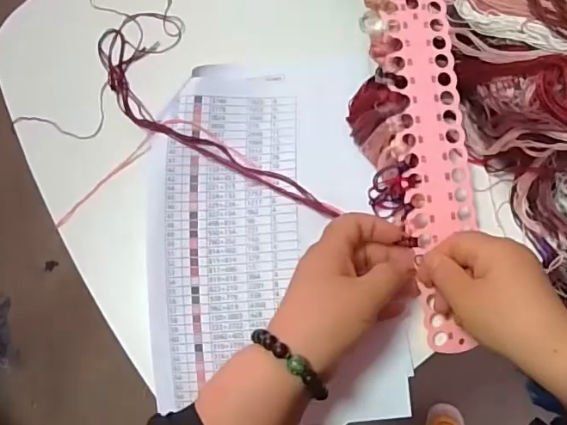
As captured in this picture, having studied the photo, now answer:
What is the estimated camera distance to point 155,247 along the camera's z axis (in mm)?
436

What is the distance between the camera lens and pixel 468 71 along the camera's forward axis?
397 mm

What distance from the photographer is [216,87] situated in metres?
0.469

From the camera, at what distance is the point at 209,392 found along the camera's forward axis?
31.4 cm

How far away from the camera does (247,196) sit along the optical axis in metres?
0.448

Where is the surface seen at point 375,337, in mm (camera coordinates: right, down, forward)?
(70, 97, 399)

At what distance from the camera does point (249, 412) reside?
29.4 centimetres

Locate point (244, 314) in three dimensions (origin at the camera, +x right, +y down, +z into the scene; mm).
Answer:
(-33, 80, 424)

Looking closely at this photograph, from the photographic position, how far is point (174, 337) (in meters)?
0.423

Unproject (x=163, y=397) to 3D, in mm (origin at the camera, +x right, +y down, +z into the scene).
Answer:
(-106, 143, 411)

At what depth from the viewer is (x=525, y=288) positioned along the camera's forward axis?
0.310 metres

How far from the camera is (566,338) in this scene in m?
0.288
